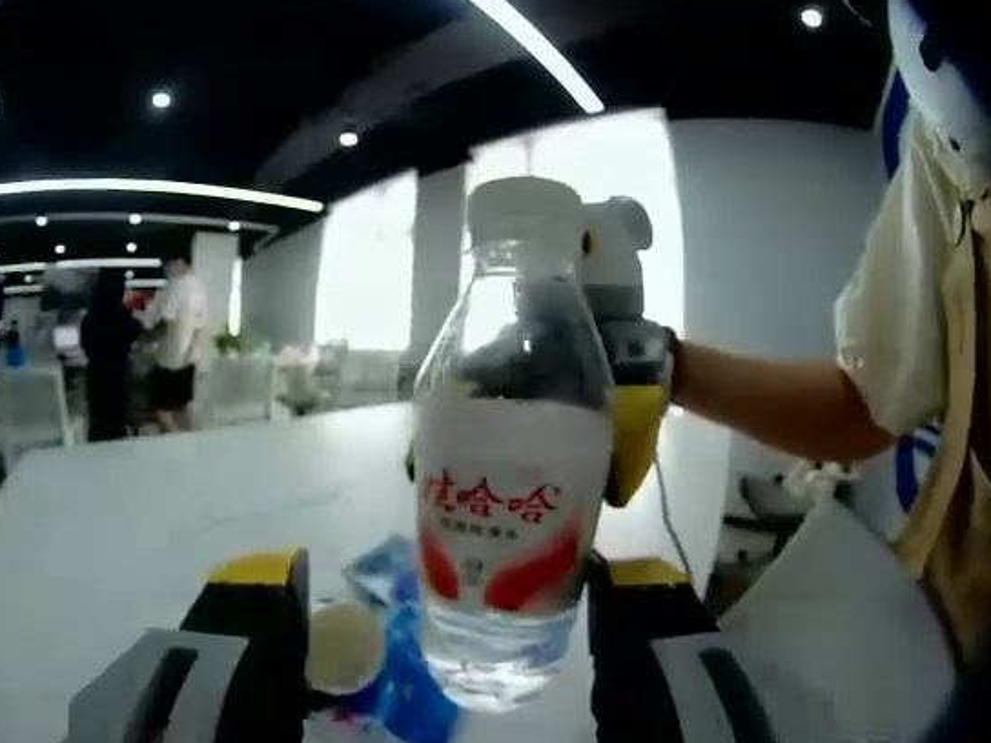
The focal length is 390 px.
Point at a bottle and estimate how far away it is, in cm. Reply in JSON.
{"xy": [510, 443], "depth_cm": 8.1}
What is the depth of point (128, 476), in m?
0.571
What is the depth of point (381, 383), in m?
2.825
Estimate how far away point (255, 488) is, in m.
0.615
